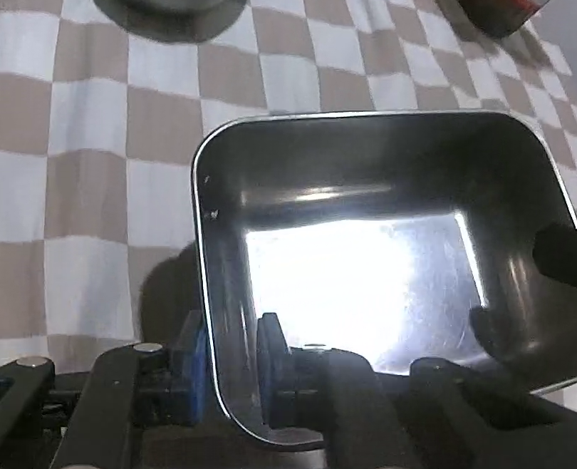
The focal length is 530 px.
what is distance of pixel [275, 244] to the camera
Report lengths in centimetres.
21.2 cm.
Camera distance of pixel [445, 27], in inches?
15.7 in.
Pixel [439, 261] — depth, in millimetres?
223 mm.
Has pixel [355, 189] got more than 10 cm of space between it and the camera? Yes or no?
Yes.
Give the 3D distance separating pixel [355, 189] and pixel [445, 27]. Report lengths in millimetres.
256 mm.
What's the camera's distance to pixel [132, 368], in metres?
0.093 m.
